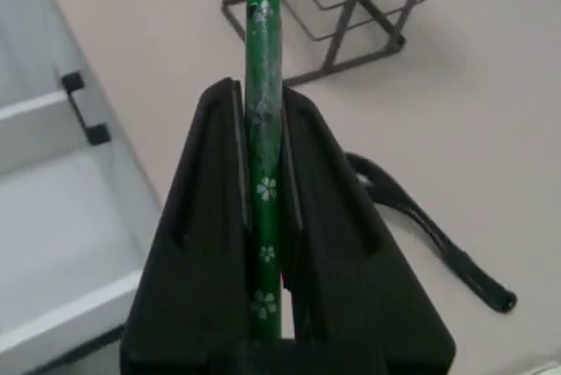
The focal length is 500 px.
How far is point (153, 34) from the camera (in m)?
0.474
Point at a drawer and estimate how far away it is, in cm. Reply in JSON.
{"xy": [20, 207], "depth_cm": 77.8}
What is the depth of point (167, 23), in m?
0.486
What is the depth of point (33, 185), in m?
0.799
